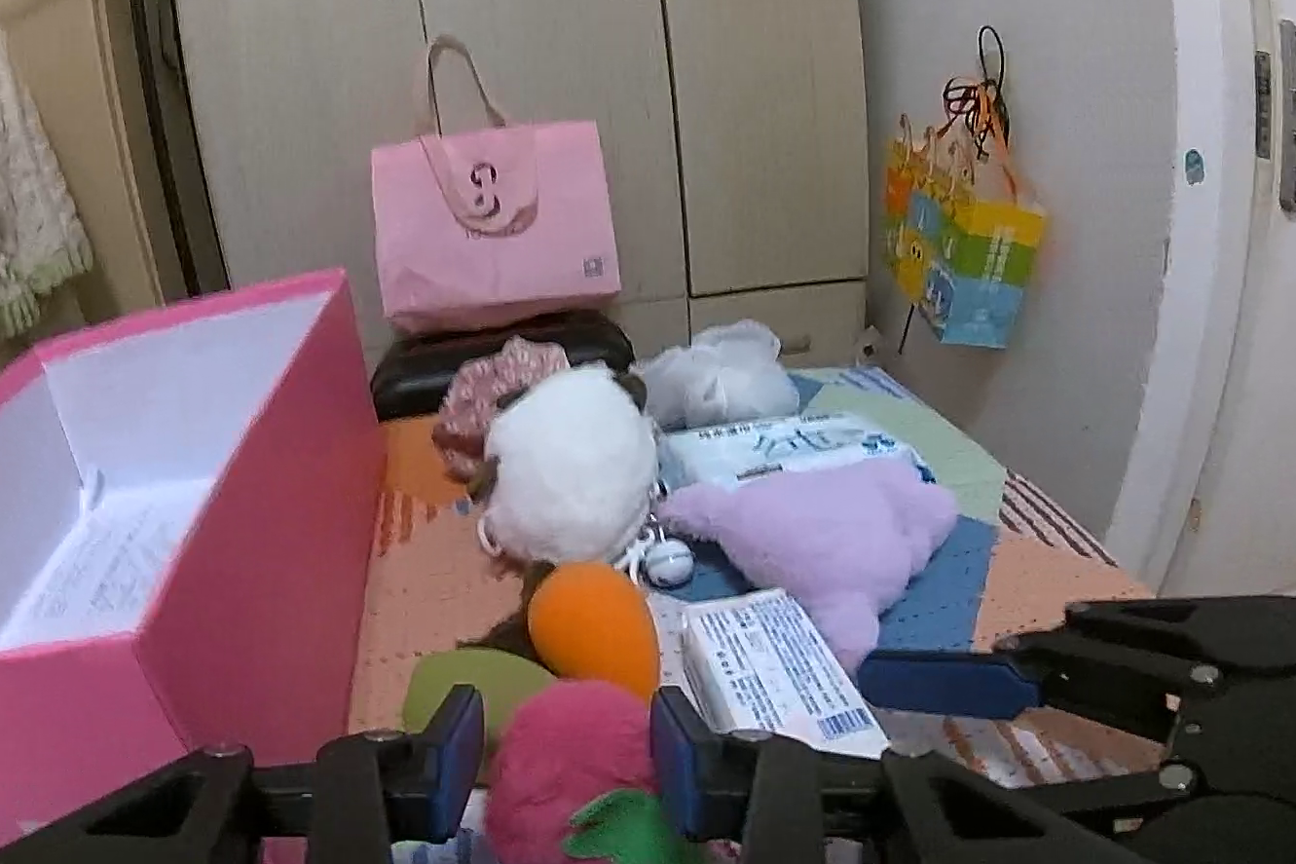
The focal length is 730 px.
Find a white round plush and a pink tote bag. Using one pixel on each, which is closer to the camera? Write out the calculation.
White round plush: pixel (575, 452), depth ≈ 27.2 cm
Pink tote bag: pixel (494, 228), depth ≈ 90.2 cm
Compare the depths: 27.2 < 90.2
Closer: white round plush
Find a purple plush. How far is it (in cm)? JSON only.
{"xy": [834, 536], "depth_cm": 25.0}
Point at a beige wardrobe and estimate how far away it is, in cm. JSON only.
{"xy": [710, 53], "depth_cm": 91.9}
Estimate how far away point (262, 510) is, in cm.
19.1
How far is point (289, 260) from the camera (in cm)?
97.9
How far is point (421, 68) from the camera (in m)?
0.868
